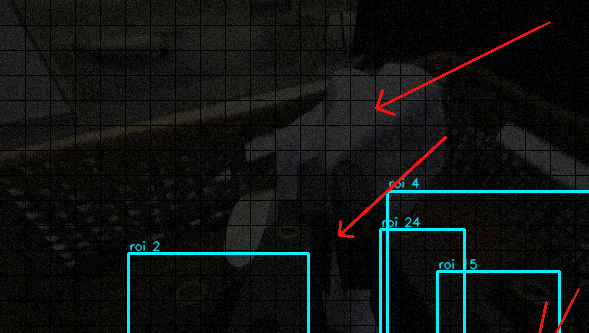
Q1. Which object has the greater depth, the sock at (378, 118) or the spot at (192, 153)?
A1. the spot at (192, 153)

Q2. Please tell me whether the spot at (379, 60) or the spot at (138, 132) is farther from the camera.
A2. the spot at (379, 60)

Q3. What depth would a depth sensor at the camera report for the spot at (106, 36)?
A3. 45.3 inches

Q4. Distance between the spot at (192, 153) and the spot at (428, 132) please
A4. 6.2 inches

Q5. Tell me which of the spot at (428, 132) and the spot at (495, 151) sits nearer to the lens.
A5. the spot at (428, 132)

